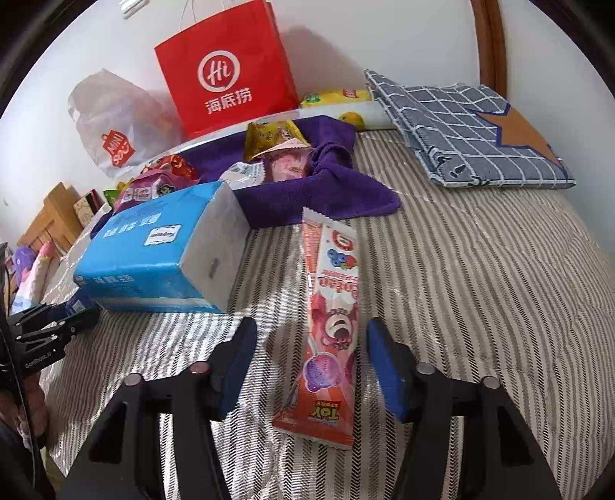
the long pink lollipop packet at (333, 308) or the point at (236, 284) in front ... the long pink lollipop packet at (333, 308)
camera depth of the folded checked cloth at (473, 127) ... 9.2 inches
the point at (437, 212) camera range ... 6.9 inches
